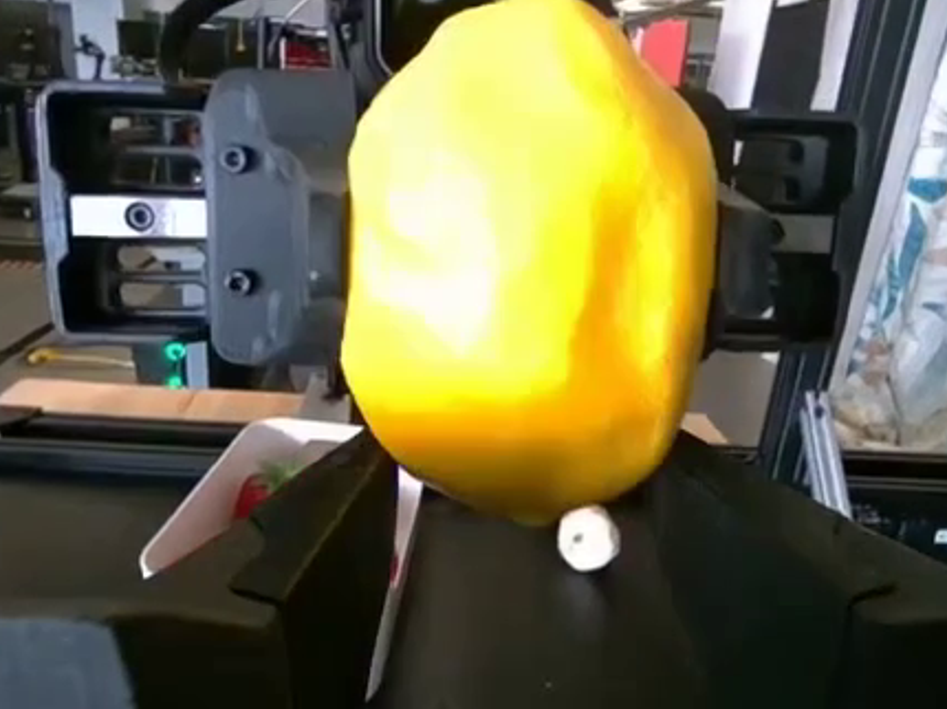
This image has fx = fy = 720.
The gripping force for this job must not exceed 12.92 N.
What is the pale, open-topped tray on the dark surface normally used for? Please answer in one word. Holding
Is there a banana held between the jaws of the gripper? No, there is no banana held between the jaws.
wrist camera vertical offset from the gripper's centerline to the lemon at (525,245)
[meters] Up by 0.038 metres
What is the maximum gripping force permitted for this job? The maximum permitted gripping force is 12.92 N.
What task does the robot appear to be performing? The robot appears to be picking up and moving a large yellow object that resembles a fruit.
